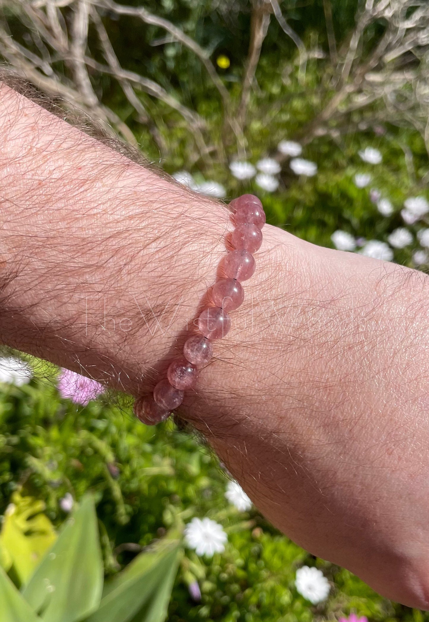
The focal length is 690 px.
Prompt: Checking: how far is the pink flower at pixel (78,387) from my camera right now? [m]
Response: I'd estimate 0.663 metres.

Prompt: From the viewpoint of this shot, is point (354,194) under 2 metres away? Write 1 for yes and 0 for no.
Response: 1

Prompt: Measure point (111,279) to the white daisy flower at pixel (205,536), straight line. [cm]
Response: They're about 35.3 centimetres apart.

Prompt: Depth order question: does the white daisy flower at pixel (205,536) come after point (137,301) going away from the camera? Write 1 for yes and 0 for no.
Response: 1

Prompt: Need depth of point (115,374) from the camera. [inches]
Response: Somewhere near 22.0 inches.

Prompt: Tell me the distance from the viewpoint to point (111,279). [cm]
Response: It's roughly 54.1 centimetres from the lens.

